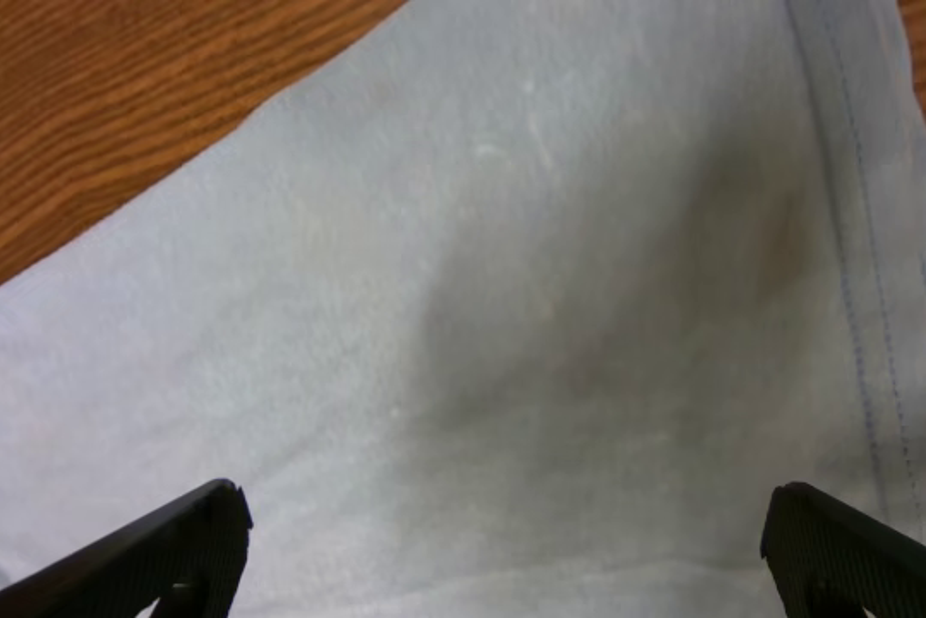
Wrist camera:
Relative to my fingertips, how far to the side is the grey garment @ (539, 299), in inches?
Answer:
right by 0.3 inches
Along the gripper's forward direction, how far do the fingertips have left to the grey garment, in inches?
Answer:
about 2.5 inches
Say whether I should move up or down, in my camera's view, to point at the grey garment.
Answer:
up
